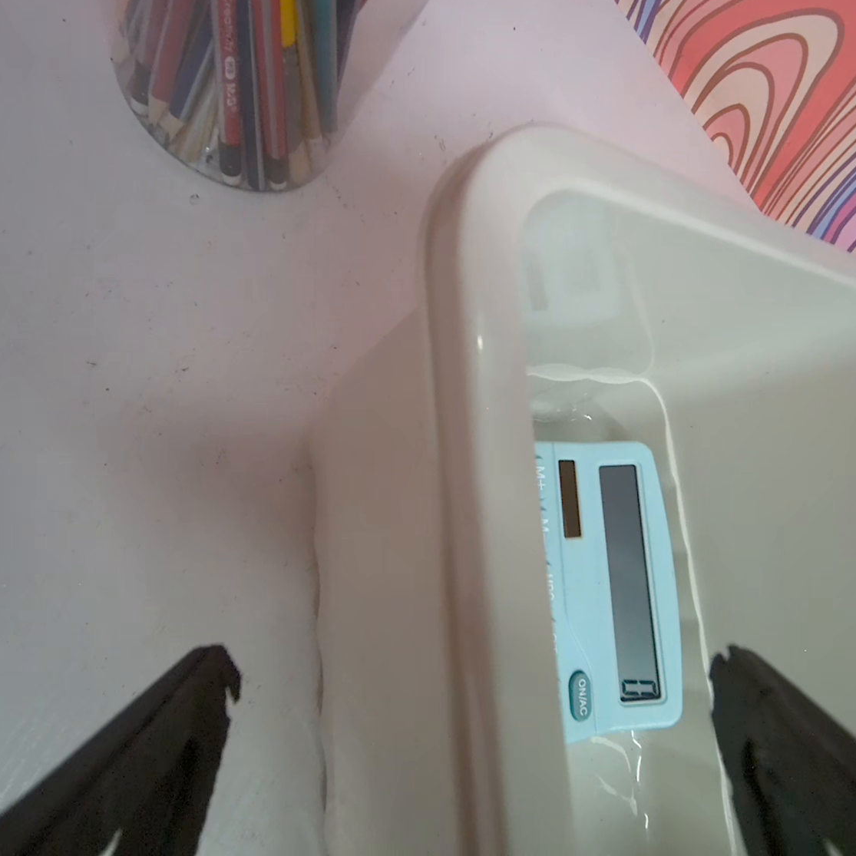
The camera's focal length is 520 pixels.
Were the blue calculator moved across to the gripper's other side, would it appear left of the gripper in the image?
Yes.
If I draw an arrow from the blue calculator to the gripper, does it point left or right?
Left.
